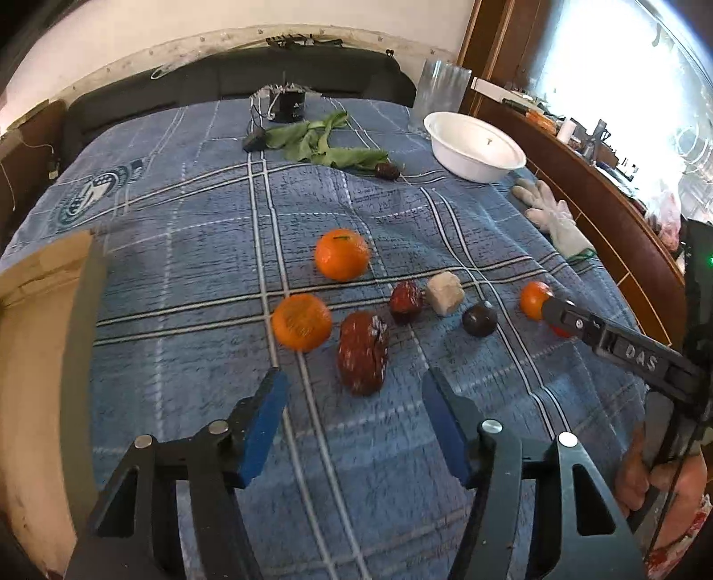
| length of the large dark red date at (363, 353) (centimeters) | 4.4 |
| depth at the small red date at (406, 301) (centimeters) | 16.6 |
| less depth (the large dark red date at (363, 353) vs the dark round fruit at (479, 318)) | large dark red date |
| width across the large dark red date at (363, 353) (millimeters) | 25 |
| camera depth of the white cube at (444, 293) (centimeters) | 16.6 |
